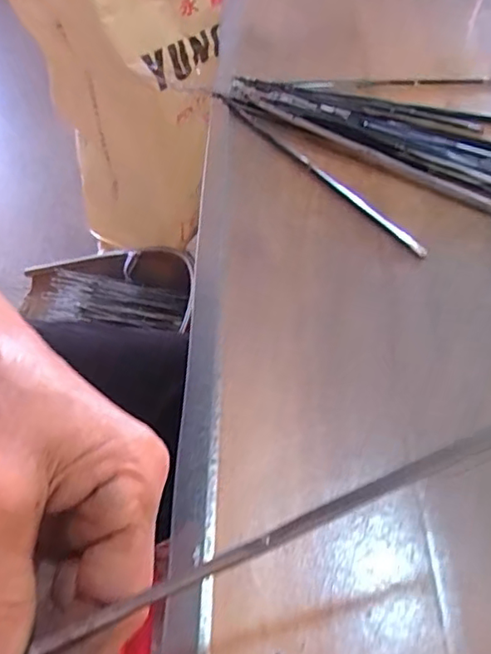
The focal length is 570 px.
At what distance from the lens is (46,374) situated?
176 mm

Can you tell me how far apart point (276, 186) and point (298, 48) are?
0.591 ft

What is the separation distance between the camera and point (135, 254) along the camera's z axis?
1015mm

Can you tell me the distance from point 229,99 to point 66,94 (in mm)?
583

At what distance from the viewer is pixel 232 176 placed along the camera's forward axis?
35.5 centimetres

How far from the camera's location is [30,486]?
15.9 cm

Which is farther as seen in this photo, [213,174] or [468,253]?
[213,174]

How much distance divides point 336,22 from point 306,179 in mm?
217

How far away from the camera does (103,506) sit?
16.6cm

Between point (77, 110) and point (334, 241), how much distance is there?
28.15 inches

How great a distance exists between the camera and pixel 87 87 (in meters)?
0.822

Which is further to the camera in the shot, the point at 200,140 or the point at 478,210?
the point at 200,140

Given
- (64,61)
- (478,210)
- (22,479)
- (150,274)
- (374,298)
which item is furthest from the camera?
(150,274)

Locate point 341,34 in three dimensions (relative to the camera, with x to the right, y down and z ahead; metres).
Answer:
(0.080, -0.246, 0.474)

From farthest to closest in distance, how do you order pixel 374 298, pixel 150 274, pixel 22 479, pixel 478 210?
pixel 150 274 → pixel 478 210 → pixel 374 298 → pixel 22 479

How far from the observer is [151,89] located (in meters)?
0.747

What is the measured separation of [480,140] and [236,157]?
0.152 meters

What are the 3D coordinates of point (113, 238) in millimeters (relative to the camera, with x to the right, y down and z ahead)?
(-257, -172, 1105)

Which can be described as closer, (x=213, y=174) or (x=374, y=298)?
(x=374, y=298)

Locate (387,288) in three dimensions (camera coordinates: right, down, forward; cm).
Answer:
(7.3, -2.0, 29.4)

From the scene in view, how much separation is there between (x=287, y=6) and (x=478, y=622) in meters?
0.449

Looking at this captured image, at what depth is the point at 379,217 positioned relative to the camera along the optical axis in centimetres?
31.9

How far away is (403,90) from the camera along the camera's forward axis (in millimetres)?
396
